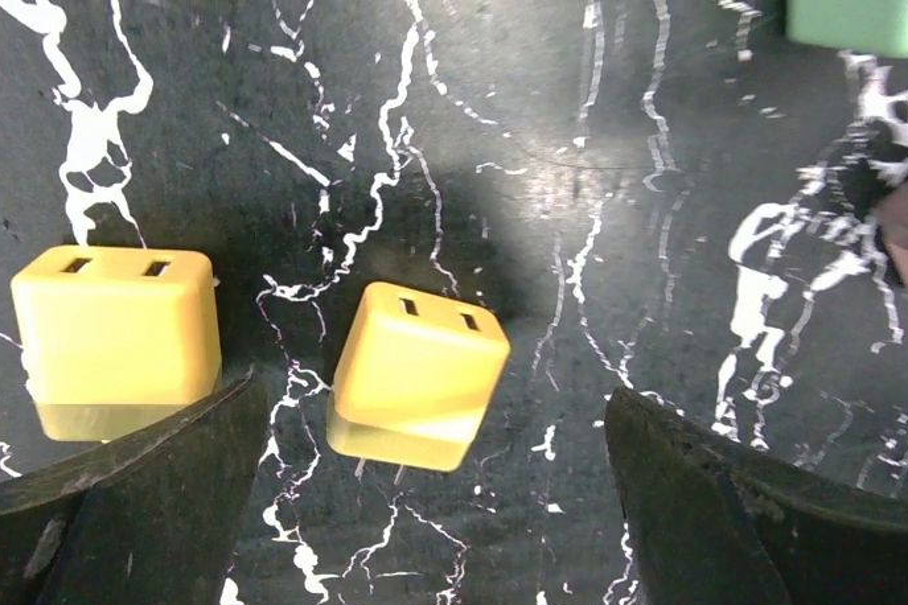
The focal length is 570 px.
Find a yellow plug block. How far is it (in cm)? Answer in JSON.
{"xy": [424, 353], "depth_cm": 14.9}
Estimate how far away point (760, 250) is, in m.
0.179
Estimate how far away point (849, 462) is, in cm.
23.9
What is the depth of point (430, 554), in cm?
22.7
